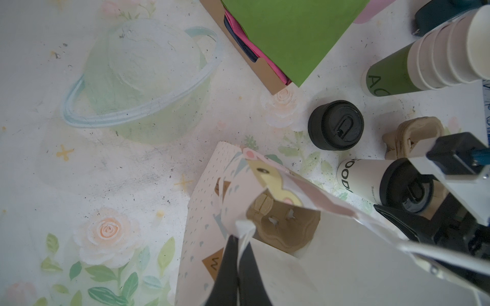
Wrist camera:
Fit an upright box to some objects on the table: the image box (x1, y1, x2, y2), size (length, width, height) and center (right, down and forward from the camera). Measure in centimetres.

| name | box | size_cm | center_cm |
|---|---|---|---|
| black plastic lid | [308, 100, 364, 150] | [8.4, 8.2, 5.3] | [17.0, -4.8, 34.0] |

